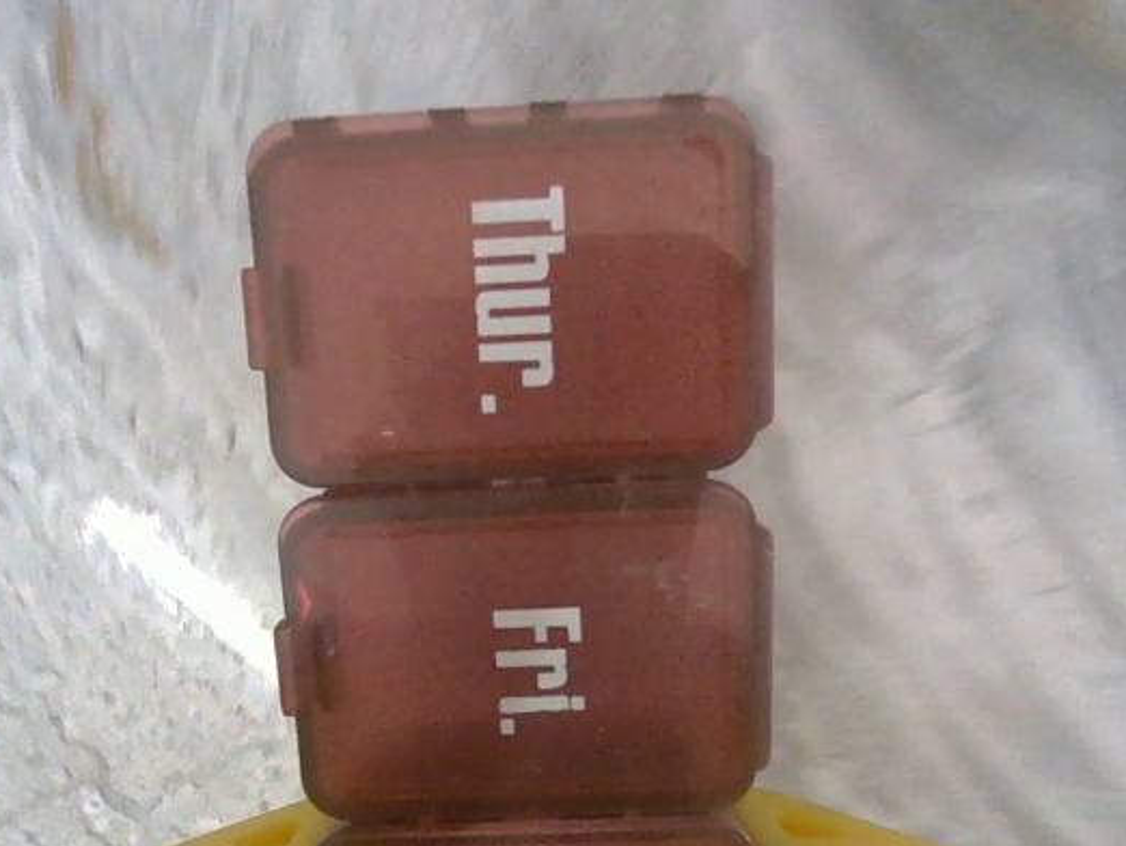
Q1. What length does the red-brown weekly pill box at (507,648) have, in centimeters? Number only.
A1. 4.0

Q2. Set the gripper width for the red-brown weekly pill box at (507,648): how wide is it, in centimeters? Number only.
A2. 2.8

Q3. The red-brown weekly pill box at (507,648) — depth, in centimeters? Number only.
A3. 6.8

